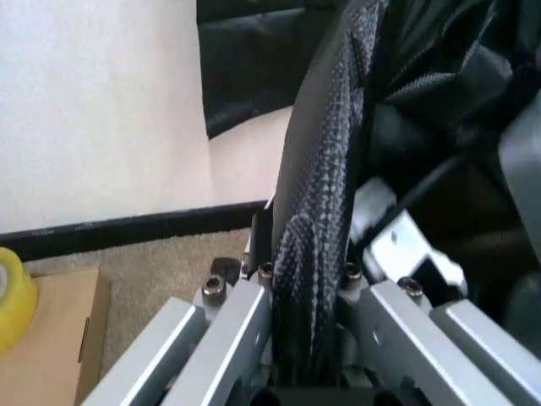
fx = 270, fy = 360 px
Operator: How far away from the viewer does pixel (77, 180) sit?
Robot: It's about 17.3 inches away.
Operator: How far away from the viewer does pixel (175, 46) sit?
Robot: It's about 14.6 inches away.
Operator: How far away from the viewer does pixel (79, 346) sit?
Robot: It's about 14.4 inches away.
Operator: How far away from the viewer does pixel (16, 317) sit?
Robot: It's about 14.0 inches away.
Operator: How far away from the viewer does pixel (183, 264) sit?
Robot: It's about 20.5 inches away.
